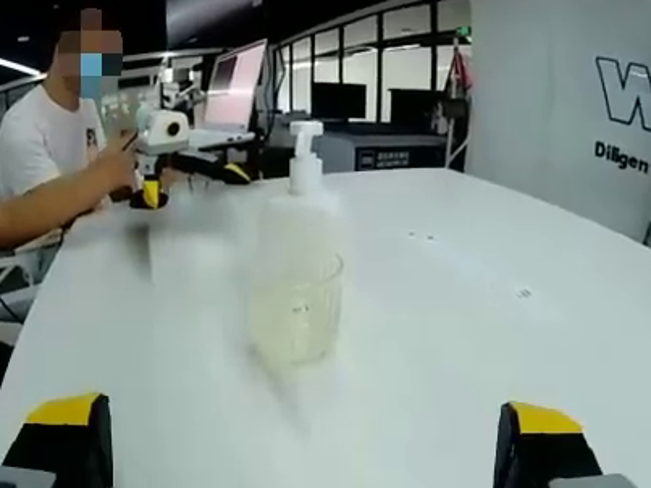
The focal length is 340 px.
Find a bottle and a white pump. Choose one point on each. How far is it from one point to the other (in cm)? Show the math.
Bottle: at (296, 267), depth ≈ 29.8 cm
White pump: at (306, 165), depth ≈ 31.0 cm
Gap across the image ≈ 9.4 cm
Depth gap = 31.0 − 29.8 = 1.2 cm
Straight-line distance = √(gap across the image² + depth gap²) = √(9.4² + 1.2²) = 9.5 cm
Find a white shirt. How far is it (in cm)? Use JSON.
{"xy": [47, 141], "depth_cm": 65.0}
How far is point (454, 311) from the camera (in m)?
0.340
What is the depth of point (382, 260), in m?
0.456
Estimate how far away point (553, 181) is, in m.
1.897
